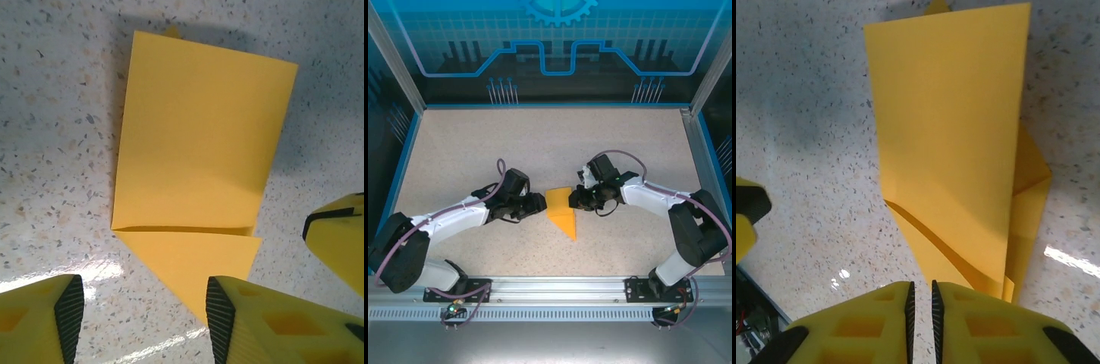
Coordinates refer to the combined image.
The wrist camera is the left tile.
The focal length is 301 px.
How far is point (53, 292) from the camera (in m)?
0.07
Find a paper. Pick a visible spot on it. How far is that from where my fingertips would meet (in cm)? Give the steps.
Where the fingertips would meet: pixel (145, 289), depth ≈ 9.3 cm
Paper: pixel (198, 141), depth ≈ 15.8 cm
Forward = object depth - fingertip depth = 15.8 - 9.3 = 6.5 cm
Right of the fingertips ≈ 2.9 cm
Down from the fingertips ≈ -5.4 cm
Straight-line distance = √(forward² + right² + down²) = √(6.5² + 2.9² + (-5.4)²) = 8.9 cm
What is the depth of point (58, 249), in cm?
14.4
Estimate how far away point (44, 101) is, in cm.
12.8
